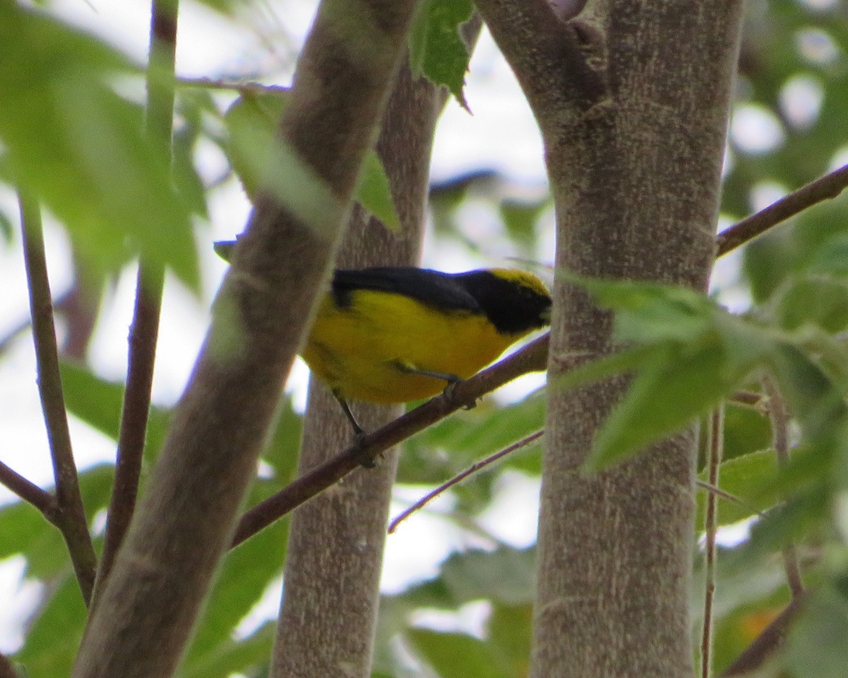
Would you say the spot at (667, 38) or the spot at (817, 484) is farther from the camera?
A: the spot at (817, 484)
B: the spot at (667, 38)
B
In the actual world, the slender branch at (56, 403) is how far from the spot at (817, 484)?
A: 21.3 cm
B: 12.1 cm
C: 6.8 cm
A
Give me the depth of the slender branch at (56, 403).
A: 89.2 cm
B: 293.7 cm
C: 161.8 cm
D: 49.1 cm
D
